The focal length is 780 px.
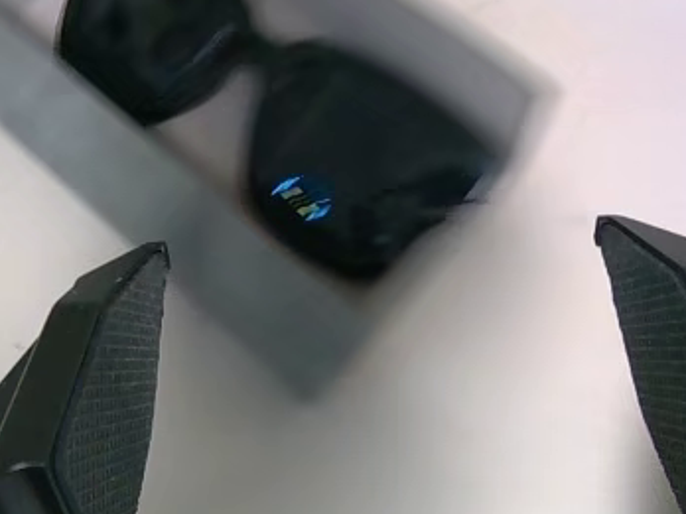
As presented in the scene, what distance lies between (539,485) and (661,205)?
86 mm

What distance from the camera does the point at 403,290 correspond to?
0.21 m

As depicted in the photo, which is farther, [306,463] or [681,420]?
[306,463]

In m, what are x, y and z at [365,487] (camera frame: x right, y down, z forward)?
(0.006, 0.058, 0.197)

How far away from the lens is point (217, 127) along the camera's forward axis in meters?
0.21

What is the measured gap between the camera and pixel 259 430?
0.20 m

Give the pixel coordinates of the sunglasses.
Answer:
[340, 142]

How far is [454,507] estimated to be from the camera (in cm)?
19.6

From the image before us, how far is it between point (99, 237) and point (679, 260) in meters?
0.16

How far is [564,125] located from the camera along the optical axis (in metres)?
0.23

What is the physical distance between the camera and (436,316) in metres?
0.21

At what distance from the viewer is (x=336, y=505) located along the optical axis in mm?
195

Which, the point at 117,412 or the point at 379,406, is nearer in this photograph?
the point at 117,412

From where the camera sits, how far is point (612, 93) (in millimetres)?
237

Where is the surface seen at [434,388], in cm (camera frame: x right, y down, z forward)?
(2.4, 3.4, 20.5)

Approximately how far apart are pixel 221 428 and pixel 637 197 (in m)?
0.13

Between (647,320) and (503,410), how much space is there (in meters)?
0.10
